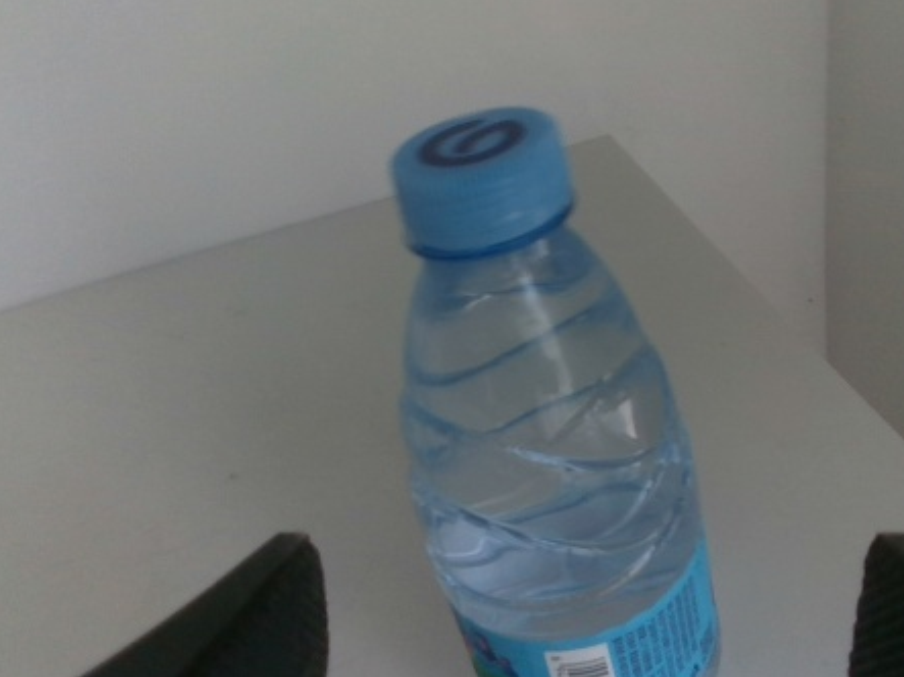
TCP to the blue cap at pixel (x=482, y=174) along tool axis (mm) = 53
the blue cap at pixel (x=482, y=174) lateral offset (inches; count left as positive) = +0.7
